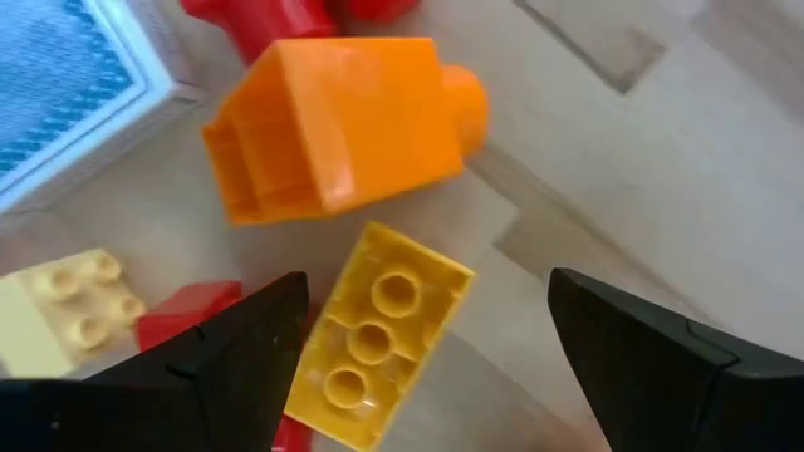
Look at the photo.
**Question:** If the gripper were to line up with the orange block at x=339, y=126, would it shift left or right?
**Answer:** left

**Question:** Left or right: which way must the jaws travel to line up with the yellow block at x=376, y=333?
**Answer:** left

